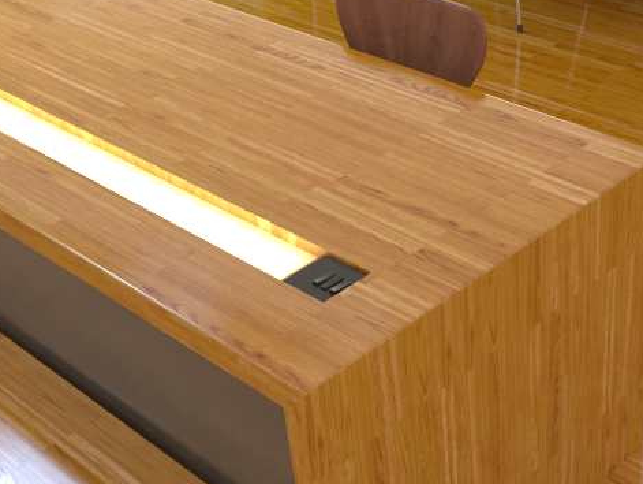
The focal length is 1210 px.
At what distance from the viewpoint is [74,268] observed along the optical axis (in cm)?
182

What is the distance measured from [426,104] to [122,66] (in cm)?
63

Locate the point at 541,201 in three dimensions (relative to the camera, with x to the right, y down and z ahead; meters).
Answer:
(0.33, -0.06, 1.79)

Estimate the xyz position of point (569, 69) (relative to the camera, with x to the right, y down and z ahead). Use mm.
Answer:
(732, -508, 3564)

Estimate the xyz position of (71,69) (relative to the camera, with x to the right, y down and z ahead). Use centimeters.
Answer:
(-48, -33, 238)

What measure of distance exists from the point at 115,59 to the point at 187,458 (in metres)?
0.90

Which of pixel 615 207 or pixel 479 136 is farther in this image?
pixel 479 136

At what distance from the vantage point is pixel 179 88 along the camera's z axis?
2.25 meters

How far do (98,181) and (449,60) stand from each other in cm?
70

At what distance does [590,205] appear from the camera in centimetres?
178

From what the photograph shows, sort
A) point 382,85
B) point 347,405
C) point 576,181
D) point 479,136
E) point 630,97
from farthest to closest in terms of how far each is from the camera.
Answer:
point 630,97 > point 382,85 > point 479,136 > point 576,181 > point 347,405

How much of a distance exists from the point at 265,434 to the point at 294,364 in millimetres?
153

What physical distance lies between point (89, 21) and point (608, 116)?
1456 mm

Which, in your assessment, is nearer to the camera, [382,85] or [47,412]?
[47,412]

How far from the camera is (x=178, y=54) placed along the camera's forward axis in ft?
7.84

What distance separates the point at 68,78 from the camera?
2.34 meters

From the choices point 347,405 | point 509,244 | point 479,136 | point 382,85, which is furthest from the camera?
point 382,85

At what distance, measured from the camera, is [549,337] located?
6.00ft

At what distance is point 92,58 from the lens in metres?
2.41

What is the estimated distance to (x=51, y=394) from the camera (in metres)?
2.03

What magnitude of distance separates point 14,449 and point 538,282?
86 cm

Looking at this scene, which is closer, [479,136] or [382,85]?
[479,136]

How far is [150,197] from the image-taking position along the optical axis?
77.2 inches
